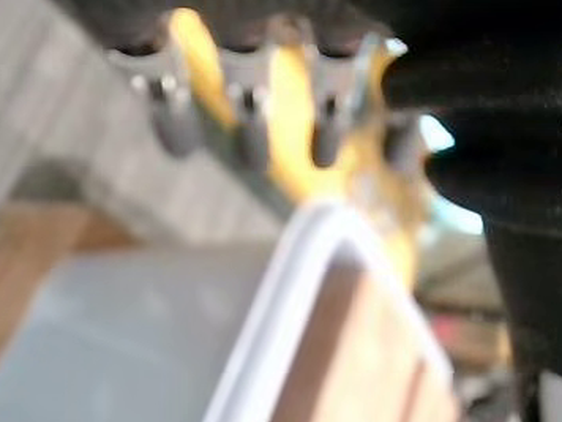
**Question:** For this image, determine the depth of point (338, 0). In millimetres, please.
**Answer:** 86

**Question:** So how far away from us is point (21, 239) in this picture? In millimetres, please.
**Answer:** 506

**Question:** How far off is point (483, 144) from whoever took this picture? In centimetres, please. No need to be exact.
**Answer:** 7

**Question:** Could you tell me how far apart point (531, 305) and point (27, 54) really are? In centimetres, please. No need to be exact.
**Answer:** 65

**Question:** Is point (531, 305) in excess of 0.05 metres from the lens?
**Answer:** yes

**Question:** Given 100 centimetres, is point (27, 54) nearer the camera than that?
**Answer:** yes

